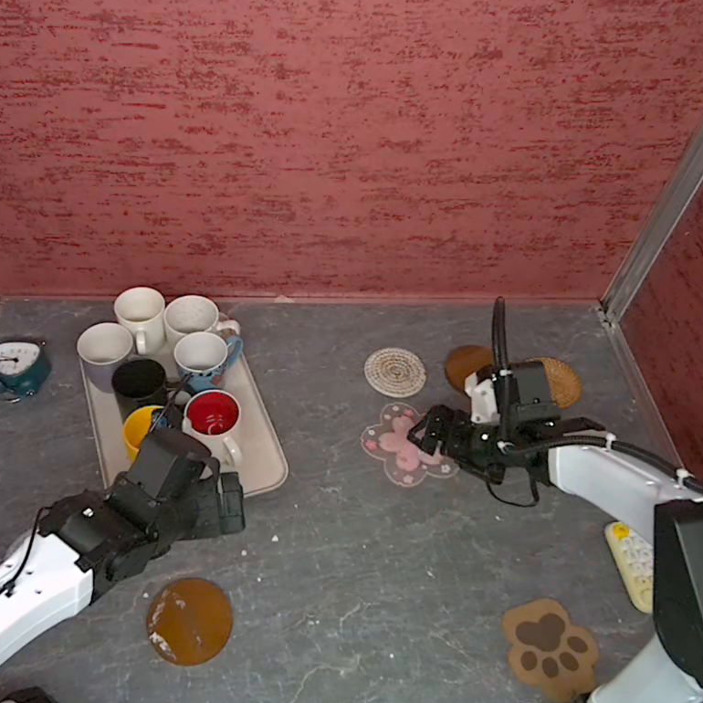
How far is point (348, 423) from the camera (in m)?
1.072
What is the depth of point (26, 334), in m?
1.202
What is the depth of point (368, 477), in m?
1.006
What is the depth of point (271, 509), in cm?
97.5
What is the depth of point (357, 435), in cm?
105.2
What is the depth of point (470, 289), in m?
1.248
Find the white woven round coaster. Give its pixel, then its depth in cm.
(396, 373), 112.9 cm
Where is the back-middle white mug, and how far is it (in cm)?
(141, 309), 112.4 cm
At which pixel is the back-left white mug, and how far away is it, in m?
(102, 345), 1.078 m
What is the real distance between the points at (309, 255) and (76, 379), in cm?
46.2
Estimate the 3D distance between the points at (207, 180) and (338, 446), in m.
0.474
